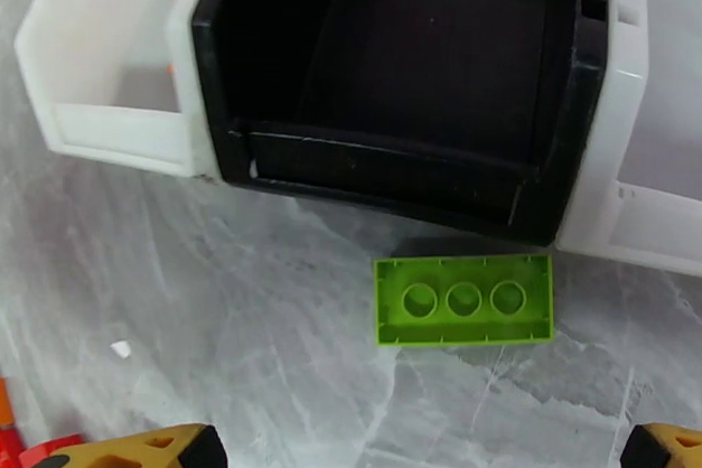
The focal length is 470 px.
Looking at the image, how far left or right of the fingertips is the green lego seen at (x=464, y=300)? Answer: 15 millimeters to the right.
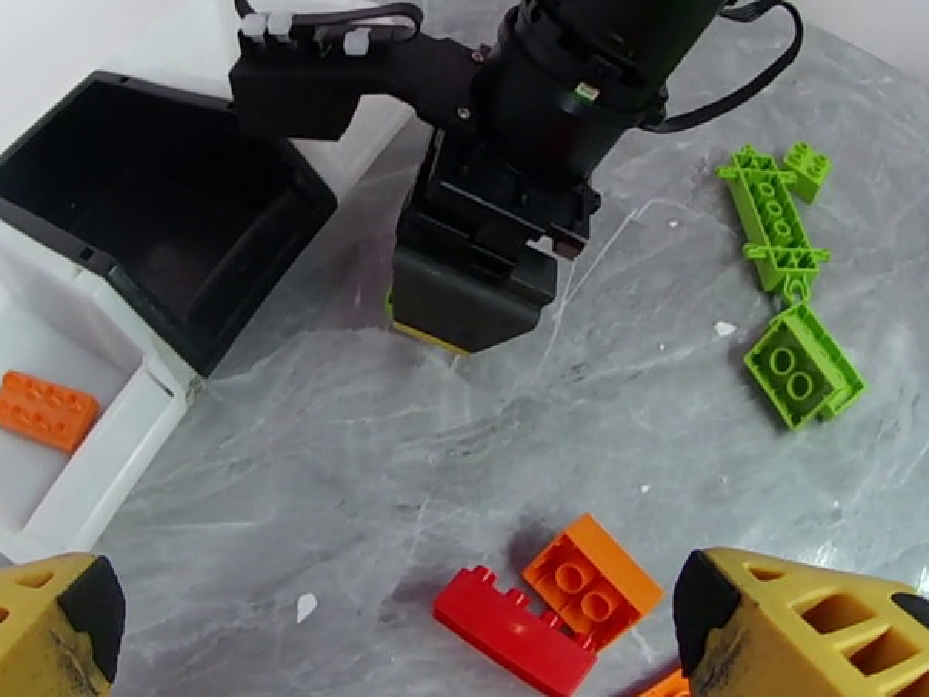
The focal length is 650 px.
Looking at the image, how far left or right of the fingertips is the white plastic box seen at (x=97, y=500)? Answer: 131 millimeters to the left.
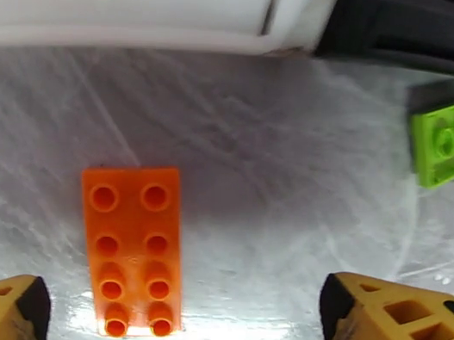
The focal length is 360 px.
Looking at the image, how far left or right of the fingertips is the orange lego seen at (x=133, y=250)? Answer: 20 millimeters to the left.
